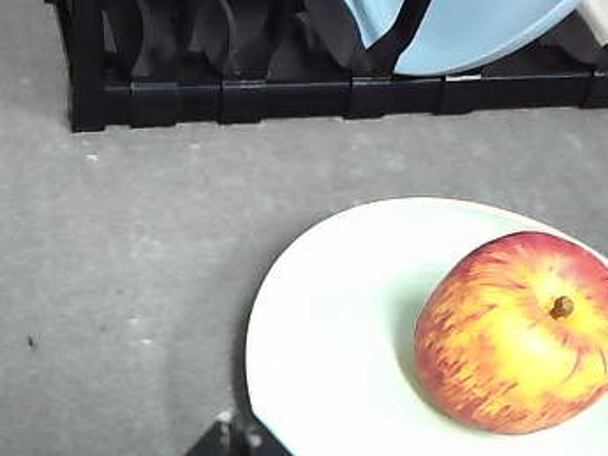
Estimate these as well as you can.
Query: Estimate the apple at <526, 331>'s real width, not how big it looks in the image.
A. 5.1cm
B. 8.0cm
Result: B
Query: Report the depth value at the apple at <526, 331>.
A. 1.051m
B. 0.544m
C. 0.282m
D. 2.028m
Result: C
